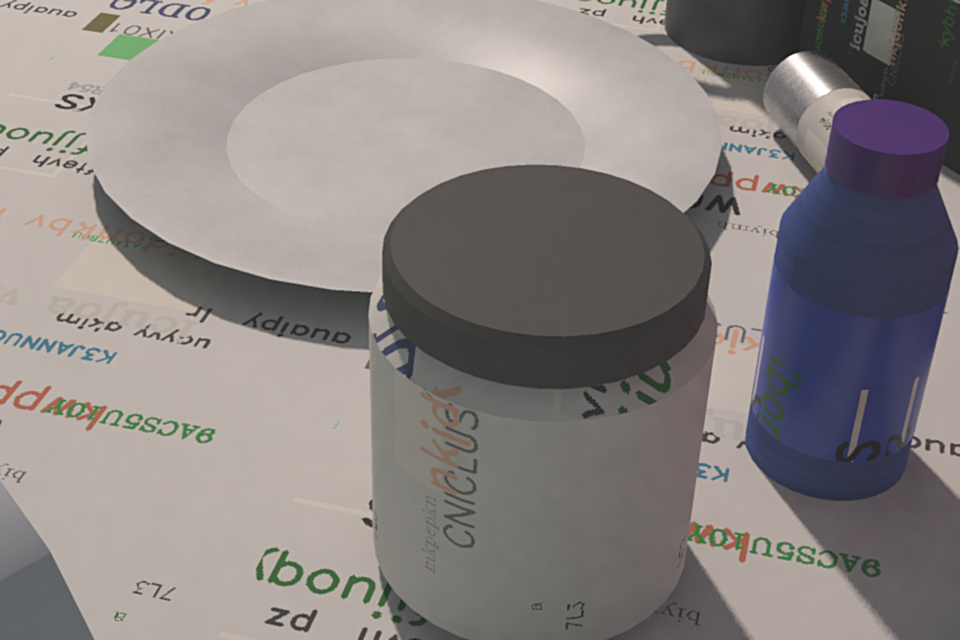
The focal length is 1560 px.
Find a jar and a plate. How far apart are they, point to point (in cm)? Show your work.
Jar: at (538, 401), depth ≈ 35.3 cm
Plate: at (378, 122), depth ≈ 62.3 cm
Gap in the image plane ≈ 11.1 cm
Depth gap = 62.3 − 35.3 = 27.0 cm
Straight-line distance = √(gap in the image plane² + depth gap²) = √(11.1² + 27.0²) = 29.2 cm
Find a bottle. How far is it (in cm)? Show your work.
Location: (854, 307)
Edge pixels: (808, 495), (900, 102)
Apparent size = √((900 − 808)² + (495 − 102)²) = 404 px
Physical size ≈ 11.6 cm
Depth = focal length × physical size ÷ apparent size = 1560 × 11.6 ÷ 404 = 44.8 cm
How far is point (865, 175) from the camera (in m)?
0.403
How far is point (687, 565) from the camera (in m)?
0.430
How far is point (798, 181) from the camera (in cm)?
60.1
